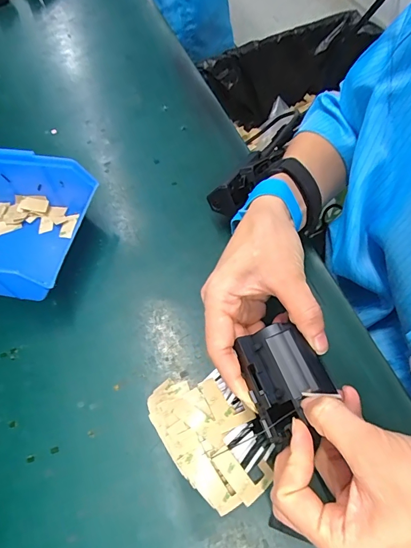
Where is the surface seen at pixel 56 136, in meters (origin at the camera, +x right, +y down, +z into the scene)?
(-0.183, -0.168, 0.475)

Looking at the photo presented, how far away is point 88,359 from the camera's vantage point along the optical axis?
1.050 ft

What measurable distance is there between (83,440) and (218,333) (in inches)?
5.36

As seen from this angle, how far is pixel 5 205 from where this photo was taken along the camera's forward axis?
408 mm

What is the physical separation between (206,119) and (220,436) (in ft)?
1.196

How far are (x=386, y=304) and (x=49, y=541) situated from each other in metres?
0.310

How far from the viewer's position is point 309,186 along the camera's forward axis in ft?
1.072

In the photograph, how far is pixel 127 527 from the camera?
0.836 ft

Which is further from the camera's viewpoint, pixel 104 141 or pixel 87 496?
pixel 104 141

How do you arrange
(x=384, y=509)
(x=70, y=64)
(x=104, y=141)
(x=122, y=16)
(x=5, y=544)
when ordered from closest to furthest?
(x=384, y=509), (x=5, y=544), (x=104, y=141), (x=70, y=64), (x=122, y=16)

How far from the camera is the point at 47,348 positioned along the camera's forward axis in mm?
327

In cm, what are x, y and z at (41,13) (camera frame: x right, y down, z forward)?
(-27.2, -43.1, 64.8)

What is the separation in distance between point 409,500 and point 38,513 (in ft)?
0.779

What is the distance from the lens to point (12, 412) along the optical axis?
0.298 metres

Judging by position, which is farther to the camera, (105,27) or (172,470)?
(105,27)

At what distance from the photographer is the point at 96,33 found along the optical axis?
1.926 ft

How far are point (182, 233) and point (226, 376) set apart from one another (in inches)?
7.12

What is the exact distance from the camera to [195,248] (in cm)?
37.8

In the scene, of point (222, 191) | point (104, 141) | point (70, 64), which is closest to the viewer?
point (222, 191)

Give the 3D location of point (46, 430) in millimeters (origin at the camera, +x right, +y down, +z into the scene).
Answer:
(-123, 122, 289)

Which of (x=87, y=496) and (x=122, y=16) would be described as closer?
(x=87, y=496)

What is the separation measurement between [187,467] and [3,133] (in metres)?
0.444

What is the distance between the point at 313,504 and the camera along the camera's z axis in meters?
0.200
